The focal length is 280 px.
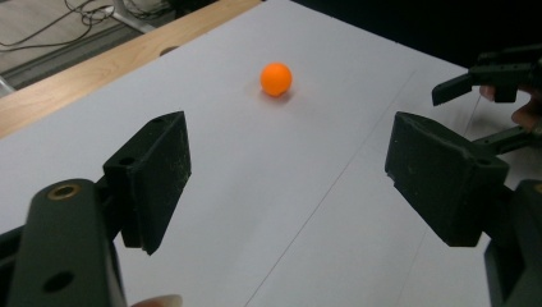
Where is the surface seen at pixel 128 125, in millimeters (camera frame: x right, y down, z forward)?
(-160, -31, 310)

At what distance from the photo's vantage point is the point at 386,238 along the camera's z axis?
0.247 metres

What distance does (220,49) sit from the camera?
0.421 metres

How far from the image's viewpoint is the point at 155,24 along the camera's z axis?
1788mm

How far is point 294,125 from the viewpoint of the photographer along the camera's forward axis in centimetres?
32.8

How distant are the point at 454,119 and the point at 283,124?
225mm

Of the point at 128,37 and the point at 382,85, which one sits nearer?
the point at 382,85

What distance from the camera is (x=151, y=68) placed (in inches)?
15.02

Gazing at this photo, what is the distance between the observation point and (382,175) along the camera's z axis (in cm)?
29.2

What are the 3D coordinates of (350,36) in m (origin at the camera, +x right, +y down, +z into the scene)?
(0.138, -0.201, 0.475)

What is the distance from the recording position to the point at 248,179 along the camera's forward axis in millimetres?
276

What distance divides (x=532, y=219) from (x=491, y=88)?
0.312 meters

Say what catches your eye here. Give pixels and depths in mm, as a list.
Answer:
- ball (275,78): 334 mm

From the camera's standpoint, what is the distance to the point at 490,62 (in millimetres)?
302

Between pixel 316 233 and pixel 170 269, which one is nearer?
pixel 170 269

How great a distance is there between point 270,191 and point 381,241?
0.360ft

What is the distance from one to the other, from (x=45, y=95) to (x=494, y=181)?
470 millimetres

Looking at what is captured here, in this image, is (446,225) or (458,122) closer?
(446,225)
